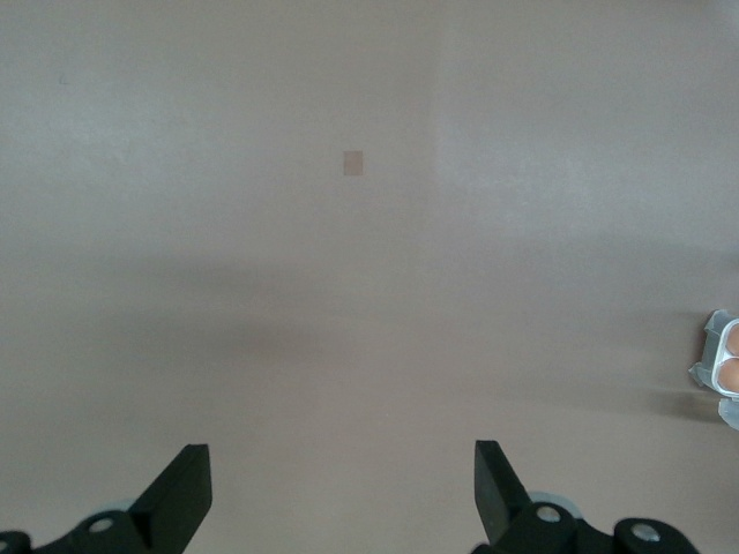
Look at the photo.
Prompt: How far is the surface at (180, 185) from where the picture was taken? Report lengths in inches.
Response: ~22.2 in.

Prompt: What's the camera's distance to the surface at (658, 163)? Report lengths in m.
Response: ~0.547 m.

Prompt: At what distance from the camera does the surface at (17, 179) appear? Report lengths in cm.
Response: ~56.8 cm.

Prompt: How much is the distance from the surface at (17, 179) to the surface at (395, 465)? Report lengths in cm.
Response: ~62.0 cm.

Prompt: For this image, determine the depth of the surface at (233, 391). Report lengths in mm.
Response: ~603 mm.

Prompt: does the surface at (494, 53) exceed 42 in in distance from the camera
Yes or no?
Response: No.

